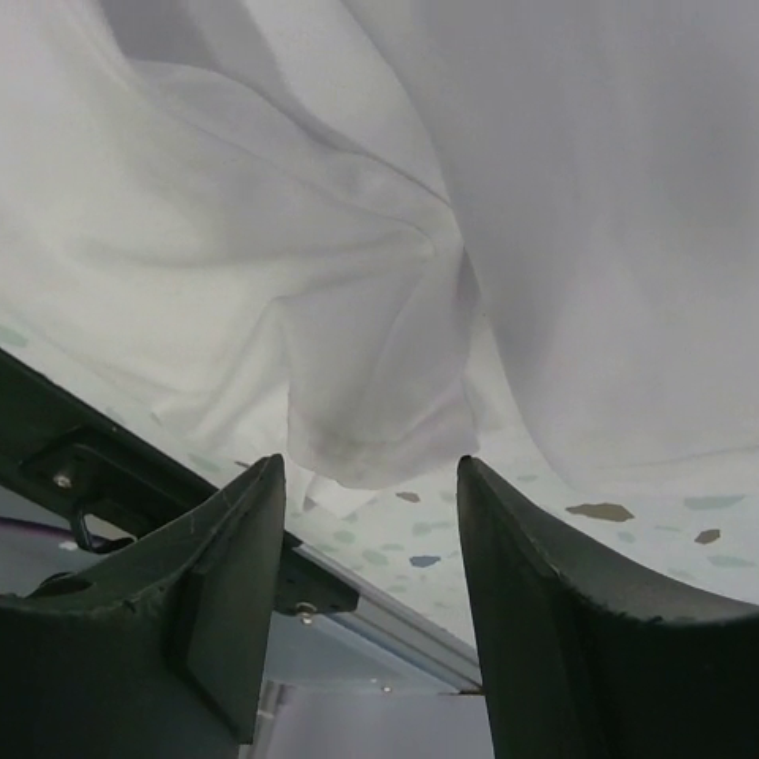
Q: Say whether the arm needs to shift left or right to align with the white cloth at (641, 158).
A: right
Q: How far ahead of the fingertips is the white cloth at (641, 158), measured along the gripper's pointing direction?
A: 44mm
